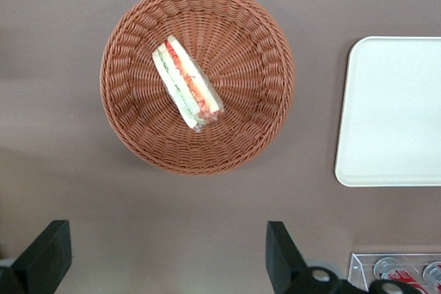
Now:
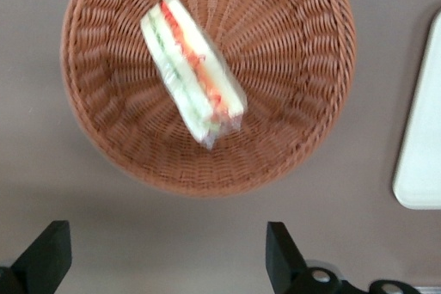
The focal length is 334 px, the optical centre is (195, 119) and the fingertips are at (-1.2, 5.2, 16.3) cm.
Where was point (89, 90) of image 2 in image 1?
[117, 100]
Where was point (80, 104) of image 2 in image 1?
[111, 109]
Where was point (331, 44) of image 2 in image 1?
[278, 68]
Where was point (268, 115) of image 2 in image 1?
[240, 118]
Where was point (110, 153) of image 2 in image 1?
[130, 143]
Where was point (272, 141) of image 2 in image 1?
[243, 135]
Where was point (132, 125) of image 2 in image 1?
[145, 125]
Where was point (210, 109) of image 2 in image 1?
[198, 109]
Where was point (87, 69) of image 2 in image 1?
[116, 85]
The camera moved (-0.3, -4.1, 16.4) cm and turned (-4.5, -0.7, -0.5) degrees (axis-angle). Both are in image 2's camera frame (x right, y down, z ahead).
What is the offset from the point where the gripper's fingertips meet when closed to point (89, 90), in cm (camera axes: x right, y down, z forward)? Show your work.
Same point in image 1: (117, 100)
Lens distortion: small
With the camera's turn undone = (117, 100) rotated by (4.5, 0.7, 0.5) degrees = (121, 73)
Parallax in x = 121 - 89 = 32 px
Pixels from centre = 121 - 195 = -74 px
Depth = (focal length * move right - pixels from centre * move ahead) / parallax = (334 * (-0.3) - (-74) * 16.4) / 32 = (-100.2 - (-1213.6)) / 32 = 1113.4 / 32 = 34.8 cm
Right of the camera = (x - centre x) * depth / focal length = (89 - 195) * 34.8 / 334 = -11.0 cm
Down from the camera = (y - centre y) * depth / focal length = (90 - 119) * 34.8 / 334 = -3.0 cm
From the fingertips = (right, down, depth) - fingertips = (-11.0, -3.0, 34.8) - (-1.2, 5.2, 16.3) = (-9.8, -8.2, 18.5) cm
Between the fingers? no
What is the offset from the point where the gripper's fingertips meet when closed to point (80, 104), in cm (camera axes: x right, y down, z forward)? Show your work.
Same point in image 1: (111, 109)
Lens distortion: small
With the camera's turn undone = (111, 109) rotated by (4.5, 0.7, 0.5) degrees = (115, 82)
Parallax in x = 115 - 80 = 35 px
Pixels from centre = 115 - 195 = -80 px
Depth = (focal length * move right - pixels from centre * move ahead) / parallax = (334 * (-0.3) - (-80) * 16.4) / 35 = (-100.2 - (-1312)) / 35 = 1211.8 / 35 = 34.6 cm
Right of the camera = (x - centre x) * depth / focal length = (80 - 195) * 34.6 / 334 = -11.9 cm
Down from the camera = (y - centre y) * depth / focal length = (104 - 119) * 34.6 / 334 = -1.6 cm
From the fingertips = (right, down, depth) - fingertips = (-11.9, -1.6, 34.6) - (-1.2, 5.2, 16.3) = (-10.7, -6.8, 18.3) cm
Between the fingers? no
